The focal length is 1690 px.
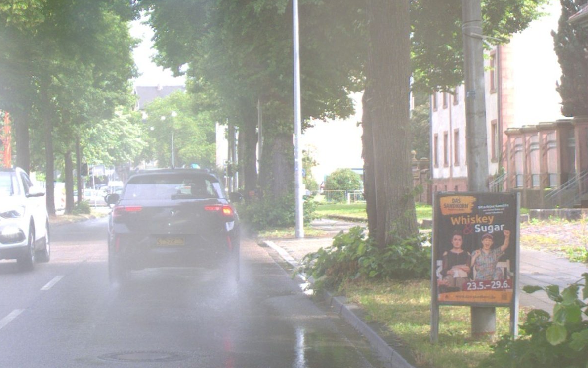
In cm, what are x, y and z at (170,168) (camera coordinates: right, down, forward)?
(-158, -19, 2163)

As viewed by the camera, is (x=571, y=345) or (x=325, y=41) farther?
(x=325, y=41)

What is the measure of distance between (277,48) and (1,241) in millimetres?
18719

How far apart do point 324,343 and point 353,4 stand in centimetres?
2460

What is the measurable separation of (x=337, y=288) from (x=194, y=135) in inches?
132

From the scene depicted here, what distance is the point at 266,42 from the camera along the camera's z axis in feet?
143

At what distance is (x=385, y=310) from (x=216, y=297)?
5.61m

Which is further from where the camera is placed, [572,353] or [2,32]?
[2,32]

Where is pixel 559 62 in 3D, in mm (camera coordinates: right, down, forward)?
(12405, -5672, 79989)

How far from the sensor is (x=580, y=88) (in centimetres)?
6548

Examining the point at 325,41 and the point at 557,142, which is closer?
the point at 325,41

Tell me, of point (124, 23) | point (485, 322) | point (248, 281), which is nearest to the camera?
point (485, 322)

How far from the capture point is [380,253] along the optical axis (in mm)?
19095

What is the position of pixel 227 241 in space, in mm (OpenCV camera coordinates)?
(-855, 730, 21645)

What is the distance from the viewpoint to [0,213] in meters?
26.3

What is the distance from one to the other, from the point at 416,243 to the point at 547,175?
2195 inches

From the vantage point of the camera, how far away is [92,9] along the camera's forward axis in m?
56.9

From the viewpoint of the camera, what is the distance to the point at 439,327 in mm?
14654

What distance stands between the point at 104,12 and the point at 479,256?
4456 cm

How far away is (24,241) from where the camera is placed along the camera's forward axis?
86.2 ft

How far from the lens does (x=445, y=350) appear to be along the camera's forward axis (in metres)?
12.9

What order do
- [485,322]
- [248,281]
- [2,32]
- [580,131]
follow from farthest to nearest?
[580,131] > [2,32] > [248,281] > [485,322]

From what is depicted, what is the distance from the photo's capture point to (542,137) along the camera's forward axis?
7435 cm
